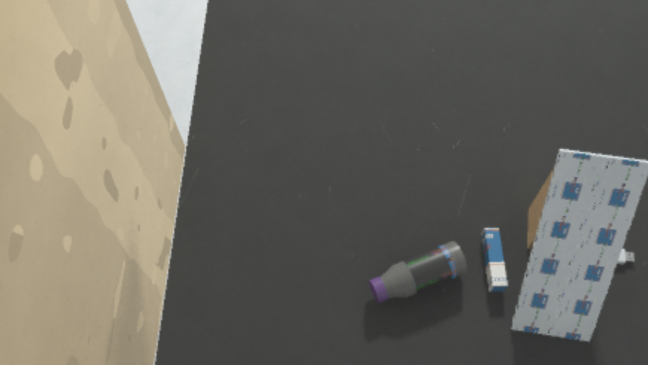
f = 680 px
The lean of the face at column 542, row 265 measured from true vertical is 35°.
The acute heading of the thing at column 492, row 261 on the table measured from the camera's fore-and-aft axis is 1°.
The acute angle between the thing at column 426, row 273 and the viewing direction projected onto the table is 70°.
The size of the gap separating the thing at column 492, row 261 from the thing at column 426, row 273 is 3.0 centimetres.
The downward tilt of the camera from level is 64°.
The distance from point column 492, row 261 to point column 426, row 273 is 9.1 centimetres.
